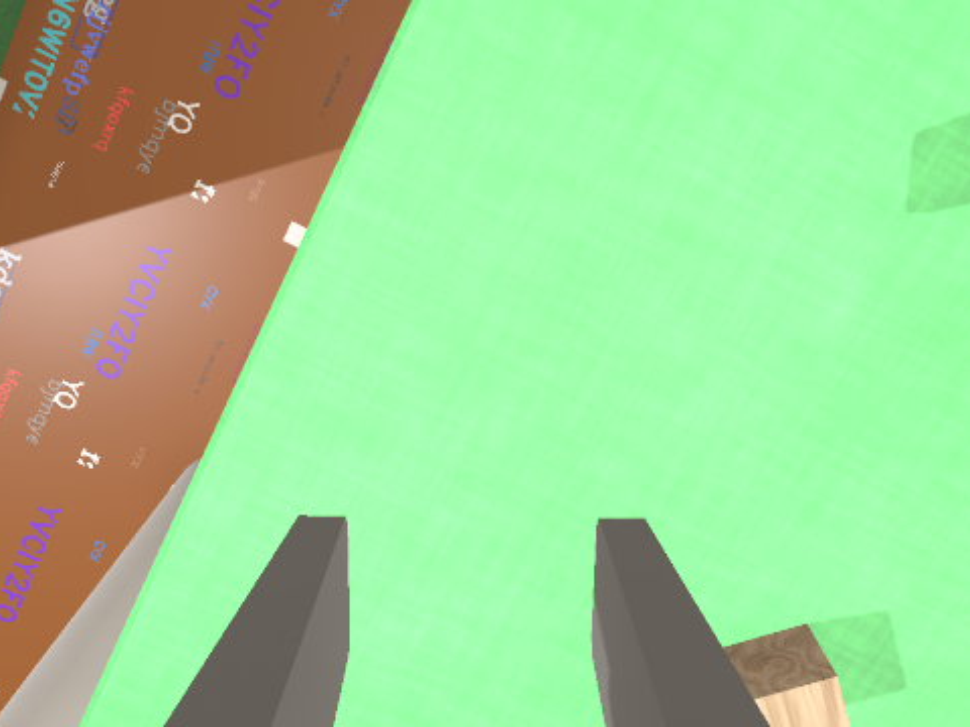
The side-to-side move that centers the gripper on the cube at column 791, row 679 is 7.9 centimetres to the right.
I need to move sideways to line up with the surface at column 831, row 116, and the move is 8.5 centimetres to the right.
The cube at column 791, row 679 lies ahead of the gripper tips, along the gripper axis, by 12.1 centimetres.
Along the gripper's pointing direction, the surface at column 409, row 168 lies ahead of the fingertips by 14.1 centimetres.
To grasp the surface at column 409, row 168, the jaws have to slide left.
